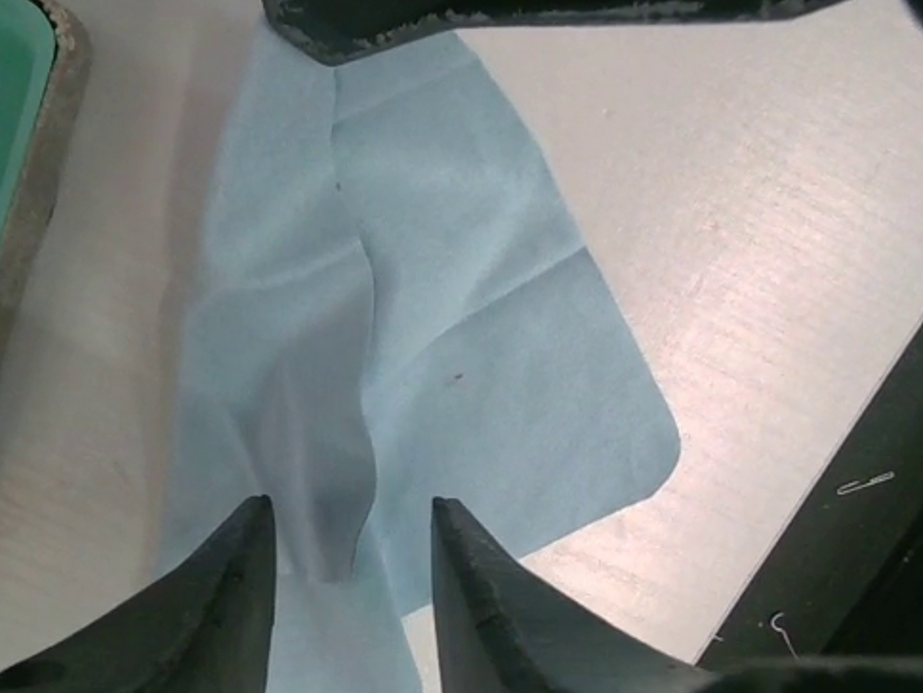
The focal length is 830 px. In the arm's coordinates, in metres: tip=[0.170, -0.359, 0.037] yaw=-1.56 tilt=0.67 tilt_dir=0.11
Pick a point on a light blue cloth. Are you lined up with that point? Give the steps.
Light blue cloth: at (414, 367)
Going straight down, the gripper lands at: (358, 491)
Error right in the picture ≈ 0.011 m
Error up in the picture ≈ 0.024 m
Picture right, in the arm's axes = (cos(yaw), sin(yaw)) = (cos(-1.56), sin(-1.56)) = (0.011, -1.000)
Picture up, in the arm's axes = (-sin(yaw), cos(yaw)) = (1.000, 0.011)
Move = error right * picture right + error up * picture up = 0.011 * (0.011, -1.000) + 0.024 * (1.000, 0.011) = (0.024, -0.011) m
Goal = tip + move = (0.170, -0.359) + (0.024, -0.011) = (0.194, -0.370) m
Distance to move = sqrt(0.024^2 + (-0.011)^2) = 0.026 m
Lined up (within 0.02 m)? 0.026 >= 0.02, so no
